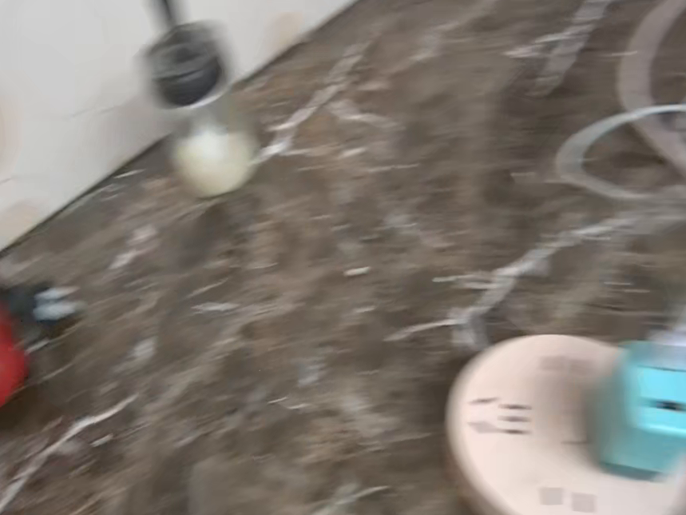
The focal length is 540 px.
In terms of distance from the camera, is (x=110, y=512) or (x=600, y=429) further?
(x=110, y=512)

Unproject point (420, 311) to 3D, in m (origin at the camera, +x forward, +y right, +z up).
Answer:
(0.369, 0.047, -0.035)

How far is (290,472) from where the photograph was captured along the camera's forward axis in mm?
307

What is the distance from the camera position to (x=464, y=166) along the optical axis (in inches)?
17.51

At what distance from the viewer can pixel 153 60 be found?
1.255 ft

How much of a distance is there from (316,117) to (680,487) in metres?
0.361

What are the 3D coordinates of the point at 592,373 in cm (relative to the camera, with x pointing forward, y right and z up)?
(30.3, 12.2, -5.7)

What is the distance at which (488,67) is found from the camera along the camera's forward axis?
1.680ft

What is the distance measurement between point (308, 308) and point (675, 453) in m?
0.208

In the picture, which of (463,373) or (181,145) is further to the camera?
(181,145)

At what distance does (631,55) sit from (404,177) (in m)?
0.200

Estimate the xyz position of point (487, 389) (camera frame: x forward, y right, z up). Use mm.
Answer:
(301, 72, -66)

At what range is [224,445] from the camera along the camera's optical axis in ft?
1.047

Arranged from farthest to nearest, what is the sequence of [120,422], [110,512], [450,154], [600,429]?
1. [450,154]
2. [120,422]
3. [110,512]
4. [600,429]

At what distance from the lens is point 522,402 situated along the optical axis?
0.295m

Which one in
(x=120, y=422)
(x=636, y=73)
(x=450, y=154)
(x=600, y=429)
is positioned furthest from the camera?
(x=636, y=73)

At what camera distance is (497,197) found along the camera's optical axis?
42.2cm

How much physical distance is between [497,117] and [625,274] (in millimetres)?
160

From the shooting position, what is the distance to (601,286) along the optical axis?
1.213ft

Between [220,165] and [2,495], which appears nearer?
[2,495]

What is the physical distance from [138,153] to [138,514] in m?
0.357

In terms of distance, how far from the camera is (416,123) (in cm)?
48.0

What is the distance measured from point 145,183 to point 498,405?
344 millimetres
